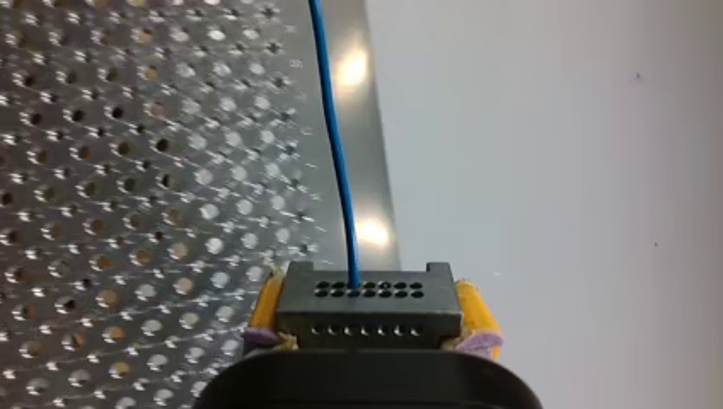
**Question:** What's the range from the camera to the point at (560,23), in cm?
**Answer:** 37.4

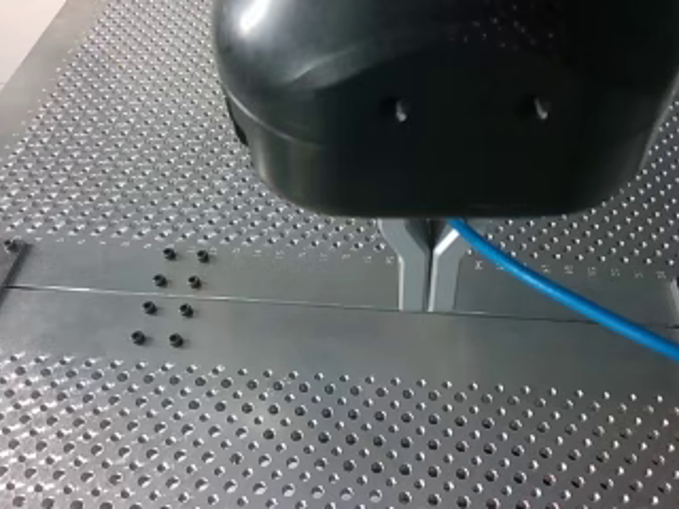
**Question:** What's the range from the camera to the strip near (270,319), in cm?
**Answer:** 53.7

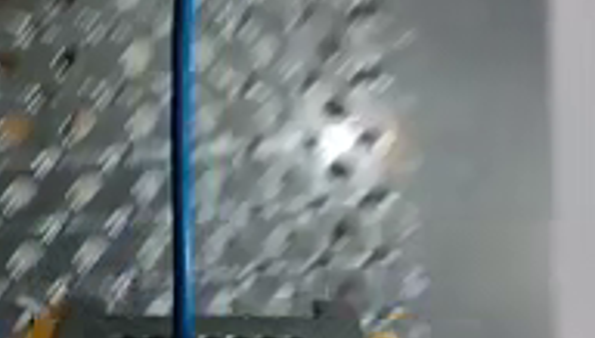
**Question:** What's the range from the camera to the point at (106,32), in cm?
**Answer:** 27.4

